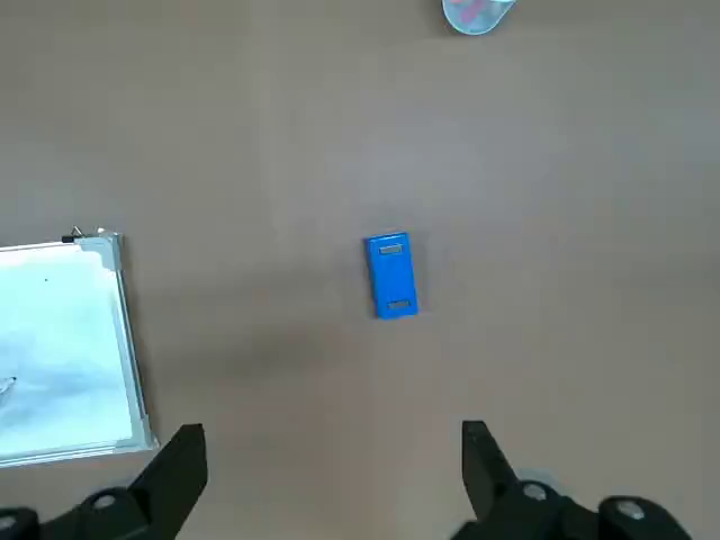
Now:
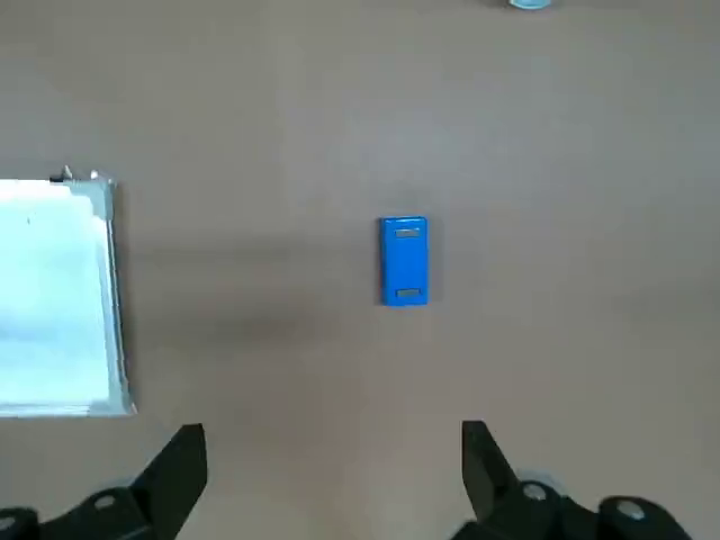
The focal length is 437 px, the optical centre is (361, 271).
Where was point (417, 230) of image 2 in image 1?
[400, 245]
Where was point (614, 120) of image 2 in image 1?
[569, 125]
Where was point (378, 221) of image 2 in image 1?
[363, 241]
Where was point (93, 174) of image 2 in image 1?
[100, 230]
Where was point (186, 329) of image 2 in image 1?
[197, 362]
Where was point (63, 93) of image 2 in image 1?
[67, 161]
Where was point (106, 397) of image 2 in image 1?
[129, 436]
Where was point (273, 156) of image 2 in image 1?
[261, 195]
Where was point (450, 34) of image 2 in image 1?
[408, 66]
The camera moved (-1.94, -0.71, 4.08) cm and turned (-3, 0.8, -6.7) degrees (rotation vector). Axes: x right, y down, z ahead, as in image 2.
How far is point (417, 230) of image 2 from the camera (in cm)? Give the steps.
Same point in image 1: (400, 245)
Lens distortion: small
Without the rotation = (400, 245) rotated by (3, -0.8, 6.7) degrees = (398, 226)
Parallax in x = 398 − 417 = -19 px
Pixels from centre = 398 − 361 = 37 px
Depth = (focal length × move right − pixels from centre × move ahead) ÷ parallax = (437 × (-1.94) − 37 × 4.08) ÷ (-19) = (-847.78 − 150.96) ÷ (-19) = -998.74 ÷ (-19) = 52.6 cm
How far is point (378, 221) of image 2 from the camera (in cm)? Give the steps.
Same point in image 1: (363, 241)
Lens distortion: small
Without the rotation = (363, 241) rotated by (3, -0.8, 6.7) degrees = (362, 218)
Parallax in x = 362 − 378 = -16 px
Pixels from centre = 362 − 361 = 1 px
Depth = (focal length × move right − pixels from centre × move ahead) ÷ parallax = (437 × (-1.94) − 1 × 4.08) ÷ (-16) = (-847.78 − 4.08) ÷ (-16) = -851.86 ÷ (-16) = 53.2 cm
